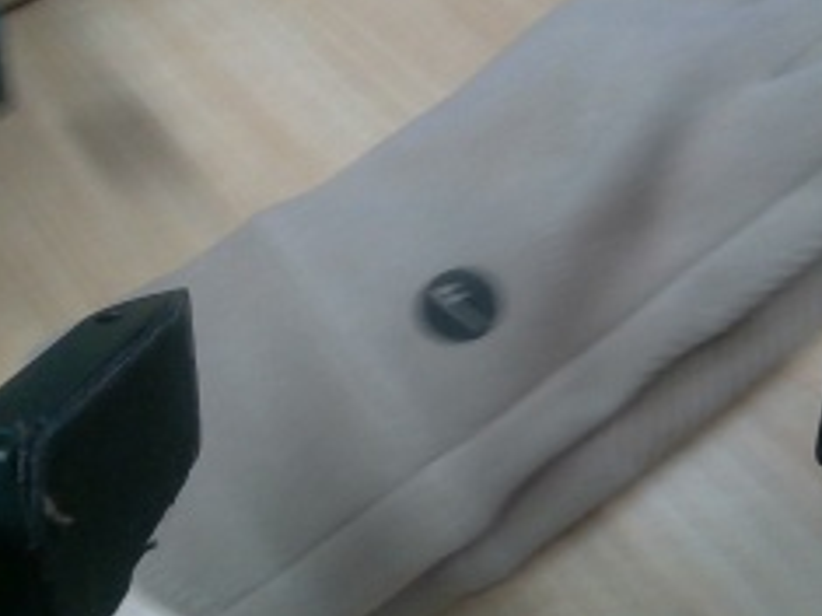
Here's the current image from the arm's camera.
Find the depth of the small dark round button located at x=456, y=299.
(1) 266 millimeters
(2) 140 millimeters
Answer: (2) 140 millimeters
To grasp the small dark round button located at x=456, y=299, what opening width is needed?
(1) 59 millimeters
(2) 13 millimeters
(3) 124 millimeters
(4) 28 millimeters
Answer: (2) 13 millimeters
